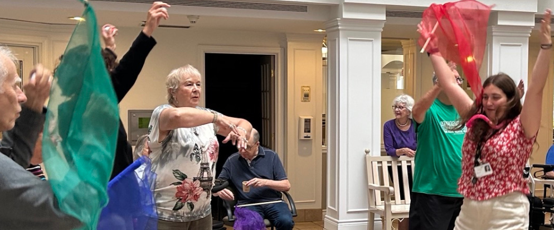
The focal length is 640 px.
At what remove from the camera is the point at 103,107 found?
1.77 meters

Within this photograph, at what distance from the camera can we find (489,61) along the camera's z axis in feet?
21.3

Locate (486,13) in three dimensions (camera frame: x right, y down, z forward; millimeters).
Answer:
(1157, -561, 3440)

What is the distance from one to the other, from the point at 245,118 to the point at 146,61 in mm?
2680

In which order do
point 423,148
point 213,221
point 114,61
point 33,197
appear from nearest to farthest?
point 33,197, point 114,61, point 423,148, point 213,221

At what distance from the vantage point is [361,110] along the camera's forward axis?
20.5 feet

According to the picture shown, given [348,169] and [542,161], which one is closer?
[348,169]

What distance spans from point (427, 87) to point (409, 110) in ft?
8.80

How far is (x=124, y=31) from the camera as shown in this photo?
7.75 meters

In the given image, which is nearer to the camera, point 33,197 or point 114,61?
point 33,197

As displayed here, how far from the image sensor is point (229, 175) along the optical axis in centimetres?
585

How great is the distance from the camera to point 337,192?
6.26 m

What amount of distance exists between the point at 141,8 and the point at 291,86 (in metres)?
2.63

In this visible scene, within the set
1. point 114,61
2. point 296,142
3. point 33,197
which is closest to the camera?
point 33,197

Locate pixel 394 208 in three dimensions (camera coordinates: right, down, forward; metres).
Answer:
(1.11, 0.88, 5.96)

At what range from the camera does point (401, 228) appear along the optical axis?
6.25 meters

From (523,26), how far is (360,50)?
179cm

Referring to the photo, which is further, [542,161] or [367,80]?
[542,161]

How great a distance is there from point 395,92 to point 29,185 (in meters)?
9.07

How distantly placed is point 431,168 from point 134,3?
3.10m

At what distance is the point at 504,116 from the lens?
3140 mm

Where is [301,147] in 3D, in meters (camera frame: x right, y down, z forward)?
(0.32, 0.42, 8.21)

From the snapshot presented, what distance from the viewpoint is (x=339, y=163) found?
245 inches
